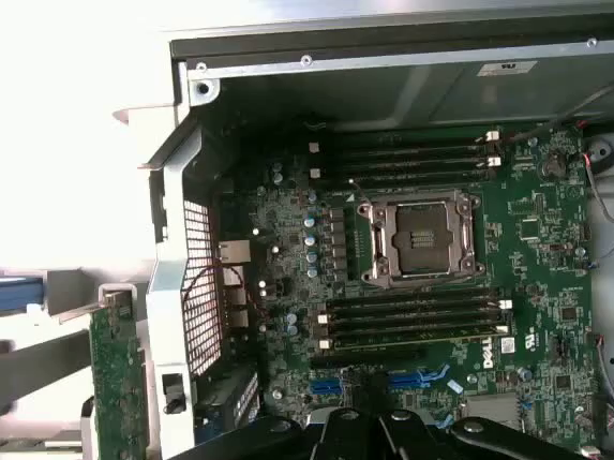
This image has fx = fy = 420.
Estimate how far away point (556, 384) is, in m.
0.36
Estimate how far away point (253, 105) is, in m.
0.27
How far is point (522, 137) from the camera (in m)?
0.32
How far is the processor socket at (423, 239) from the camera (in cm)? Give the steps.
Actual span: about 8.3 cm
Endpoints: (372, 243), (472, 237)
Span in pixels = sqrt((472 - 372)^2 + (243 - 237)^2) = 100 px
Distance from the camera = focal length * actual span / span in pixels = 420 * 8.3 / 100 = 34.9 cm
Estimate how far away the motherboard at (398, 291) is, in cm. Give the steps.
Actual span: about 30.2 cm
Endpoints: (225, 297), (589, 286)
Span in pixels = sqrt((589 - 225)^2 + (297 - 286)^2) = 364 px
Distance from the camera = focal length * actual span / span in pixels = 420 * 30.2 / 364 = 34.8 cm
